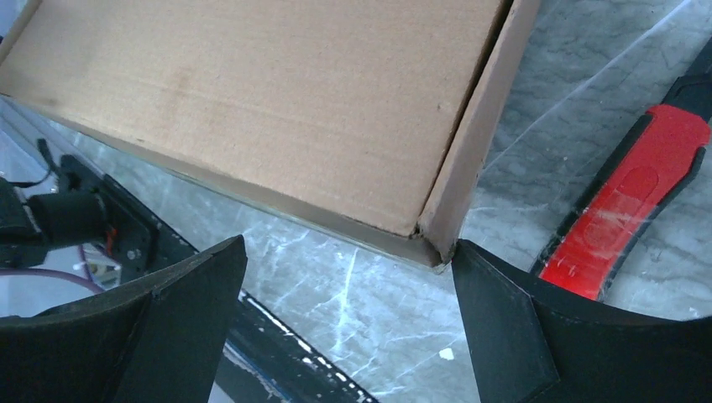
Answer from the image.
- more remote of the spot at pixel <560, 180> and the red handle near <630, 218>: the spot at pixel <560, 180>
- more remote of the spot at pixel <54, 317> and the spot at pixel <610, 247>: the spot at pixel <610, 247>
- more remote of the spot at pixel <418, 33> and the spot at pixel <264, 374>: the spot at pixel <264, 374>
